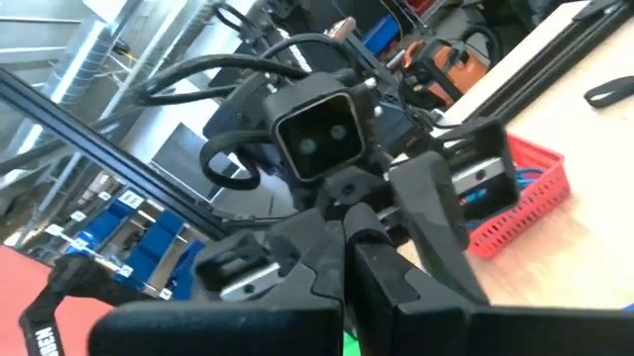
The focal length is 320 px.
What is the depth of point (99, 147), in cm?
52.9
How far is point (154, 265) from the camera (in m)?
3.469
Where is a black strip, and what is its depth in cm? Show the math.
Location: (23, 98)
Edge pixels: (103, 167), (116, 148)
Size in the image = sqrt((116 - 103)**2 + (167 - 148)**2) = 23 px
Real size ~ 3.9 cm
Distance = focal length * real size / size in the image = 320 * 3.9 / 23 = 54.3 cm
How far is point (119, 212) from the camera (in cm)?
352.5
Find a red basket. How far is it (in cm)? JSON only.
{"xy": [547, 192], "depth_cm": 35.9}
